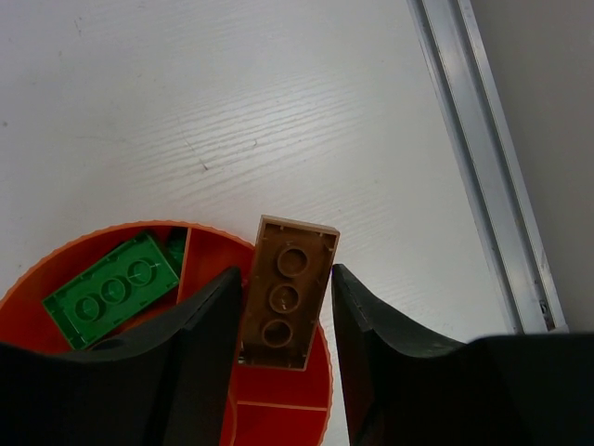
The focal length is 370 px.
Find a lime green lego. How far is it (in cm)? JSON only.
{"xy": [139, 271], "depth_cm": 17.9}
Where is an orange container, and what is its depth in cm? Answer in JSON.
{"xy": [281, 399], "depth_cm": 17.1}
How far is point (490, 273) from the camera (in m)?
0.28
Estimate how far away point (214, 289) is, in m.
0.11
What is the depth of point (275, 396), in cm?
17.3
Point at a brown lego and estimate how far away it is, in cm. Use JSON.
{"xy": [293, 257], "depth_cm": 14.5}
